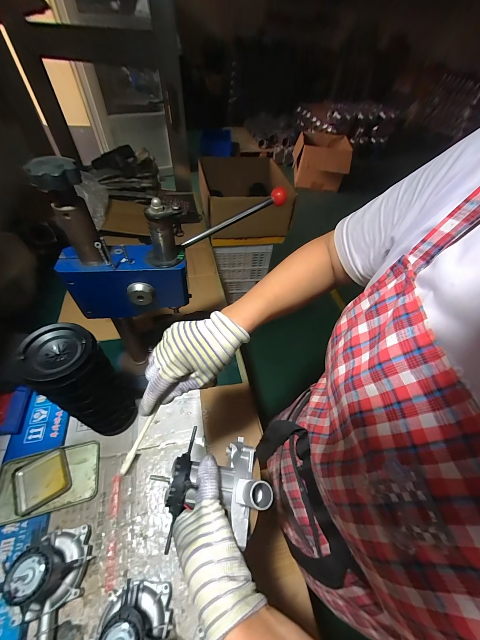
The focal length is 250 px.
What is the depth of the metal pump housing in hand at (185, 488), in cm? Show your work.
Endpoints: (240, 437), (240, 551)
Real size ≈ 13.2 cm
Size in the image = 551 - 437 = 114 px
Distance from the camera = focal length · real size / size in the image = 250 · 13.2 / 114 = 28.9 cm
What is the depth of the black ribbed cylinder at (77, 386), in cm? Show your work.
Endpoints: (24, 339), (136, 416)
Real size ≈ 27.3 cm
Size in the image = √((136 - 24)² + (416 - 339)²) = 136 px
Distance from the camera = focal length · real size / size in the image = 250 · 27.3 / 136 = 50.2 cm
